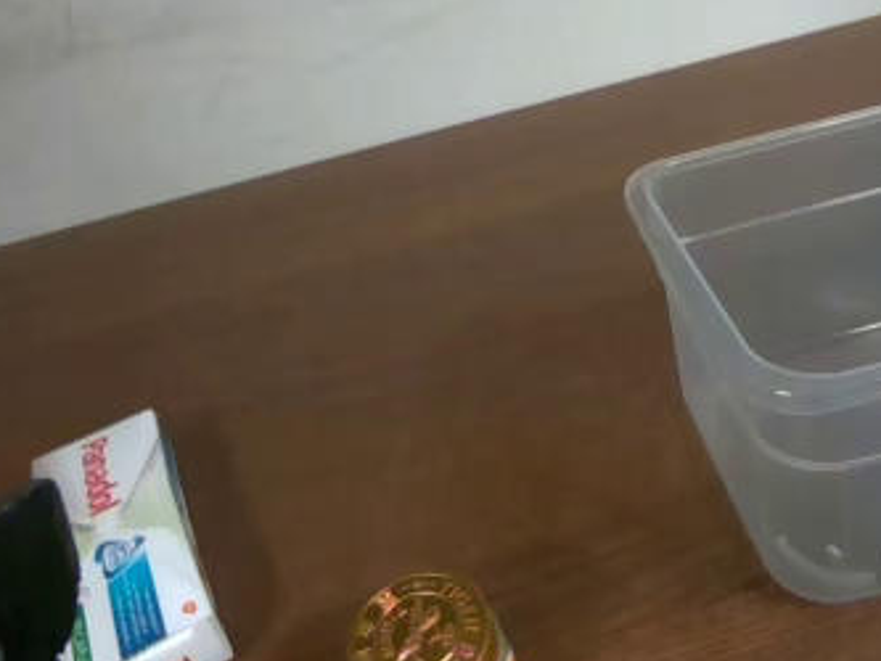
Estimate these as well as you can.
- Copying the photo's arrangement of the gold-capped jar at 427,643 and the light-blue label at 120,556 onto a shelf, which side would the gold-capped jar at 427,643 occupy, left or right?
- right
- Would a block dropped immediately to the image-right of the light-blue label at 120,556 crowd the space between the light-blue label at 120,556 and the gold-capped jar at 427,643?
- yes
